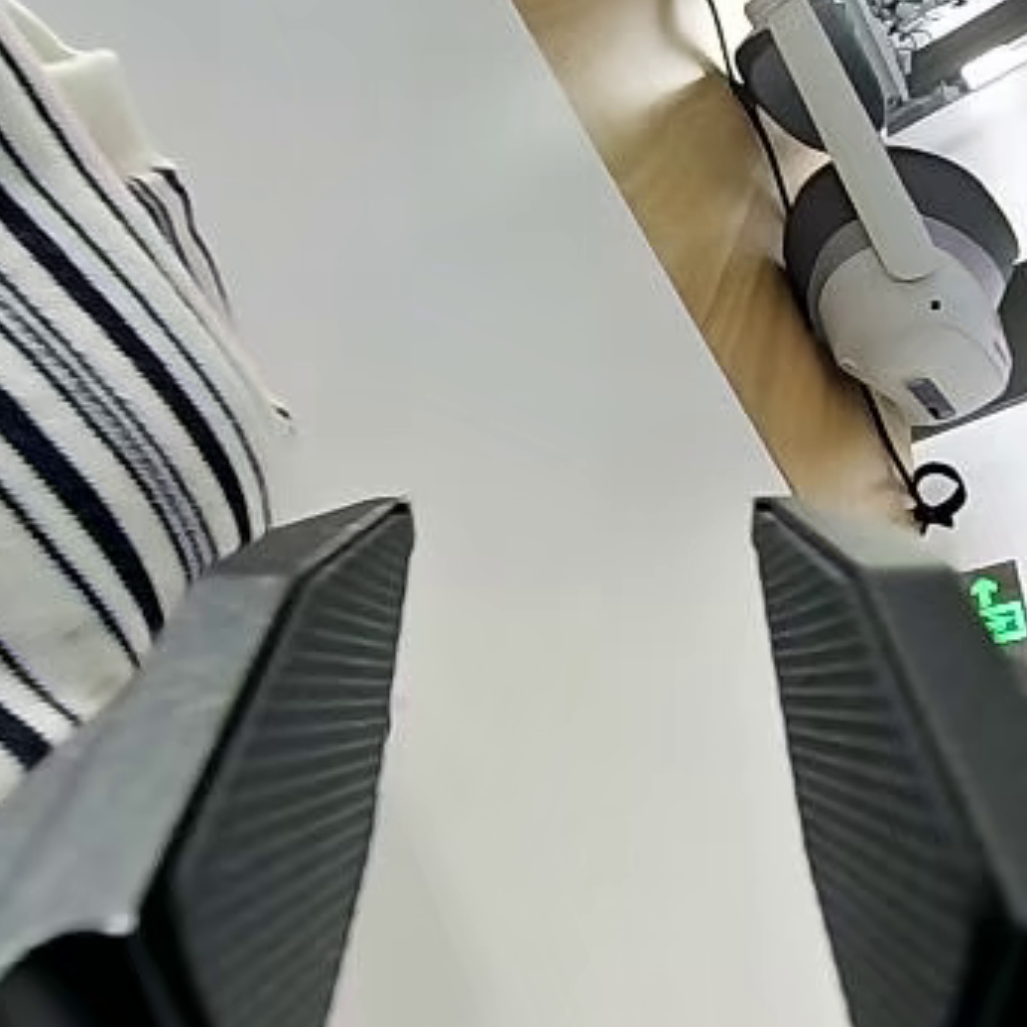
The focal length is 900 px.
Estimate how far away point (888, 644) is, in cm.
6.9
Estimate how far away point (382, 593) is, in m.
0.095
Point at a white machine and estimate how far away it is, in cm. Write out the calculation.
Location: (903, 248)
Endpoints: (786, 264), (931, 155)
Apparent span = √((931 - 786)² + (264 - 155)²) = 181 px
Real span ≈ 9.3 cm
Distance from the camera = focal length × real span / apparent span = 900 × 9.3 / 181 = 46.2 cm
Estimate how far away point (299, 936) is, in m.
0.071
